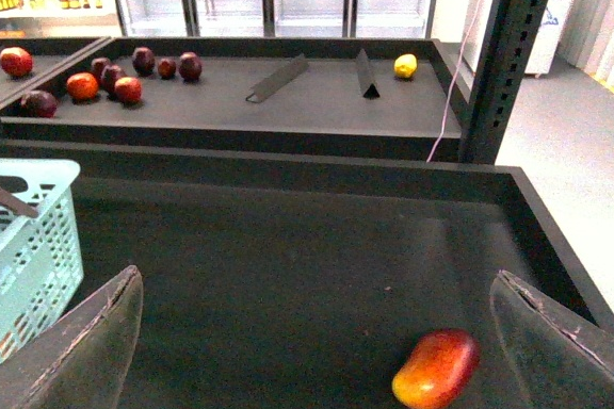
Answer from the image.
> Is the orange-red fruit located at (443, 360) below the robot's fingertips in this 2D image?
Yes.
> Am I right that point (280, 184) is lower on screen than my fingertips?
No.
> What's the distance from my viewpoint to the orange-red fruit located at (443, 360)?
About 45.6 centimeters from the camera.
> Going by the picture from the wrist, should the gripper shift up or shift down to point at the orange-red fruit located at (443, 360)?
Down, in its own frame.
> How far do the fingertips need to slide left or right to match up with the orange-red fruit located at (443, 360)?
Roughly 16.7 centimeters to the right for the orange-red fruit located at (443, 360).
